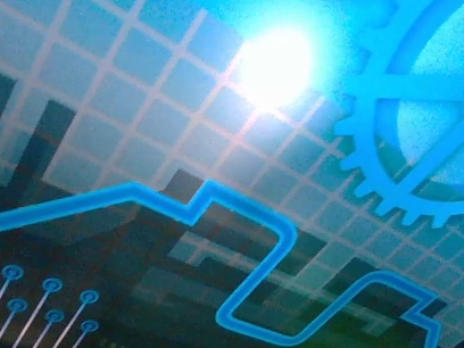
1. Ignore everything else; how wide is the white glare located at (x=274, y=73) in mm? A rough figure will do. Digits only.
54
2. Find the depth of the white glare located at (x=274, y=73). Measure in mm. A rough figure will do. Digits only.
323
